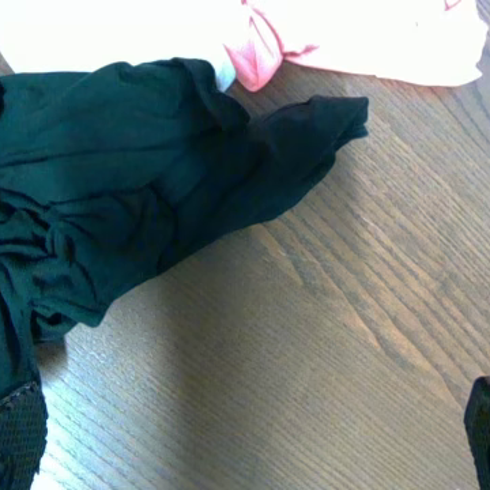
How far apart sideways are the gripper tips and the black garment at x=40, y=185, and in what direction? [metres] With respect to the gripper tips, the lateral displacement of the black garment at x=40, y=185 is 0.092 m left.
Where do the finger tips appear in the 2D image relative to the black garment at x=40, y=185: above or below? The finger tips appear below the black garment at x=40, y=185 in the 2D image.
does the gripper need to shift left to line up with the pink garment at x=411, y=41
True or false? false
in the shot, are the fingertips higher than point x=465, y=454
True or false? True.
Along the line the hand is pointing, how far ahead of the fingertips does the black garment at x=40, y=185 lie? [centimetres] The fingertips would draw level with the black garment at x=40, y=185 after a forward move of 11.7 cm.
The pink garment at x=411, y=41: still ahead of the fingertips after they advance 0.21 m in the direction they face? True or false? true
